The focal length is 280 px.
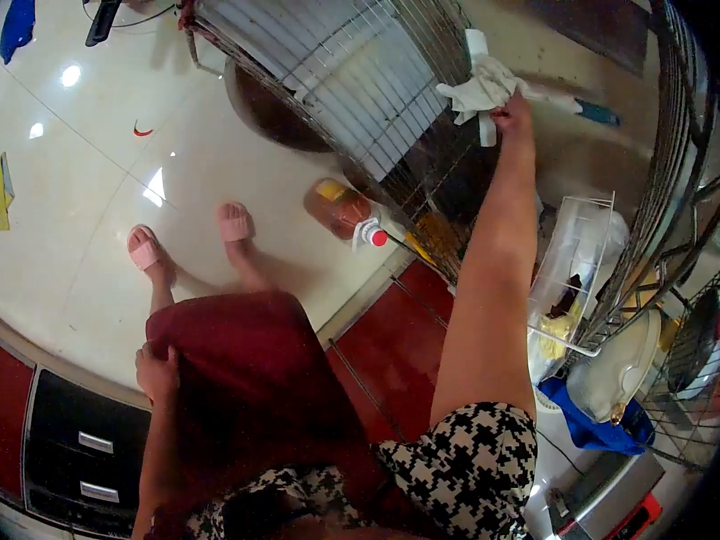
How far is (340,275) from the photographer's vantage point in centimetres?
124.5

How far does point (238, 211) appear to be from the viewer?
77.8cm

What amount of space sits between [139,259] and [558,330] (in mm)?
969

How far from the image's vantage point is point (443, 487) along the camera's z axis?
0.444 ft

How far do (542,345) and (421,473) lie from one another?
21.8cm

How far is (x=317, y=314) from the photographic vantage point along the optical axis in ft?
4.153

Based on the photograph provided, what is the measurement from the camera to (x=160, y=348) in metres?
0.420

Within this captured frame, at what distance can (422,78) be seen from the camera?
0.348m

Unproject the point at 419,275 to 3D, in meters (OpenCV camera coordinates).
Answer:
(0.262, 0.026, 1.211)

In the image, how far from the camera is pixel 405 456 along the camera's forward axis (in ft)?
0.567

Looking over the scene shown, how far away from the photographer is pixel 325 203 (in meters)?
0.796

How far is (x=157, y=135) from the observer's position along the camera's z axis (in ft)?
1.811

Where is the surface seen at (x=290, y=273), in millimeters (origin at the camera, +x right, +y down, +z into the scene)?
(-295, 14, 1158)

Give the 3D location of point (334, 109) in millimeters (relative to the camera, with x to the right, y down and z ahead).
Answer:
(-31, -220, 336)

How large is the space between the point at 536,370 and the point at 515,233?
0.558ft
